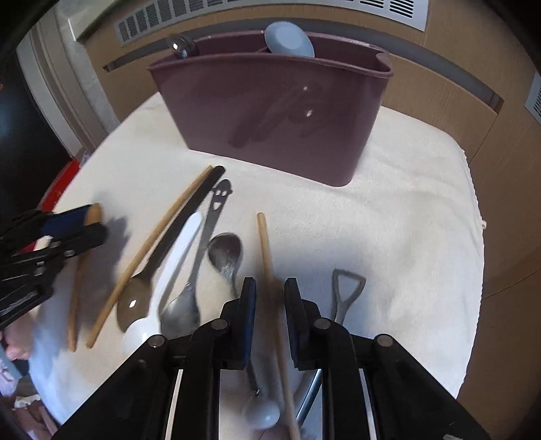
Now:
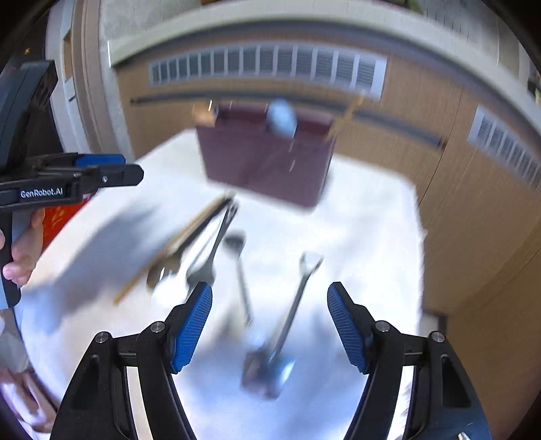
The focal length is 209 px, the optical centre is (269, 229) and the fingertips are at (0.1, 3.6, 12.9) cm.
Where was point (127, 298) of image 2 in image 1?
[99, 339]
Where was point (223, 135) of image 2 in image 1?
[198, 70]
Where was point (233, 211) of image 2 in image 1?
[224, 193]
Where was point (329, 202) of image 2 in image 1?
[367, 171]
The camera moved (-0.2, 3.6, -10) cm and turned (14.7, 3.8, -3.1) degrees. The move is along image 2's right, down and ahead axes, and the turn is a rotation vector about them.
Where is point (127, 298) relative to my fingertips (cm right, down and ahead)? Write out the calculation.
Same point in image 1: (99, 339)
Lens distortion: too large to triangulate
Depth ≈ 18.1 cm
Right of the camera ≈ -15.6 cm
Down from the camera ≈ 7.5 cm
Offset = (right, down, depth) - fingertips = (-15.6, 7.5, 18.1) - (0.1, 3.6, 12.9) = (-15.7, 3.9, 5.2) cm
Between the fingers? no
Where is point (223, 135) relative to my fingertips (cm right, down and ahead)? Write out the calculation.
Same point in image 1: (198, 70)
Lens distortion: too large to triangulate
Depth ≈ 23.5 cm
Right of the camera ≈ -5.7 cm
Down from the camera ≈ -11.6 cm
Offset = (right, down, depth) - fingertips = (-5.7, -11.6, 23.5) - (0.1, 3.6, 12.9) = (-5.8, -15.2, 10.6) cm
Between the fingers? no
